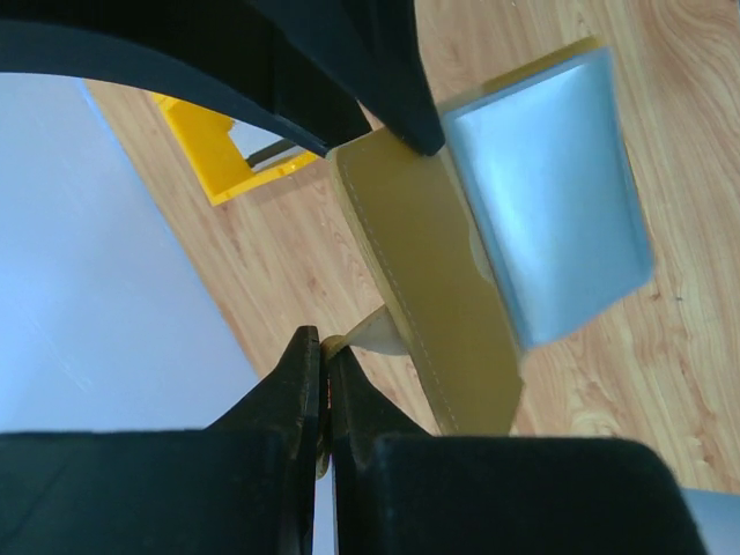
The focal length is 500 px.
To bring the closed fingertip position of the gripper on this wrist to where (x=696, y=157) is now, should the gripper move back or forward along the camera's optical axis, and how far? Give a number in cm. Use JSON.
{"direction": "forward", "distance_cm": 21.2}

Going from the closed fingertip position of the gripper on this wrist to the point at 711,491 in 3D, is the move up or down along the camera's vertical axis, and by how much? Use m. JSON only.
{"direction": "down", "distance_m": 0.185}

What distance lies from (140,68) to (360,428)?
0.297ft

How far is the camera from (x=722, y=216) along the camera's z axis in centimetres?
37.1

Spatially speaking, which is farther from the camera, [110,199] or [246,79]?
[110,199]

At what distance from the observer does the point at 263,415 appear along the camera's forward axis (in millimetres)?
85

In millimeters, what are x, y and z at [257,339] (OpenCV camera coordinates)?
(-181, 99, 787)

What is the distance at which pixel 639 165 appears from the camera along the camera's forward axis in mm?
382

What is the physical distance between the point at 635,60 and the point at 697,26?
0.119 feet

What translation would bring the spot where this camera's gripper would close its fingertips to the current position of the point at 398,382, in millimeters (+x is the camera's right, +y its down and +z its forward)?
(48, 116, 505)

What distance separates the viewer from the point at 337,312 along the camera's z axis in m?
0.647

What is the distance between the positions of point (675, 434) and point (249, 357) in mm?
598

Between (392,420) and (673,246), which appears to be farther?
(673,246)

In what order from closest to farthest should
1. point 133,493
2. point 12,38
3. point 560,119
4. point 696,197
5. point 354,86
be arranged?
point 133,493 → point 12,38 → point 354,86 → point 560,119 → point 696,197

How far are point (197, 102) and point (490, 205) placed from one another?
0.089 meters

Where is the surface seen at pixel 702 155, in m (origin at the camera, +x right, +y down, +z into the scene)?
(0.227, -0.084, 0.359)

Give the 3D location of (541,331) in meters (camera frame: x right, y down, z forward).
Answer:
(0.056, 0.018, 0.169)

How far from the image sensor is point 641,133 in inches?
14.60

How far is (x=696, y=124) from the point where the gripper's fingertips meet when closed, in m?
0.331

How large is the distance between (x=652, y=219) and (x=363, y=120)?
0.319 m

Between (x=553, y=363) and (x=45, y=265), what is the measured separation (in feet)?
2.076

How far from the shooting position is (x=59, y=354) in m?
0.625

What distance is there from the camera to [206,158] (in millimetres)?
537

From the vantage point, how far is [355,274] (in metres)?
0.595

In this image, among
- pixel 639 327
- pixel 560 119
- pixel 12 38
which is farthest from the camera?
pixel 639 327

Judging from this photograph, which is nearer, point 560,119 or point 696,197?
point 560,119

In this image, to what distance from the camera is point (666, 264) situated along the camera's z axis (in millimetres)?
408
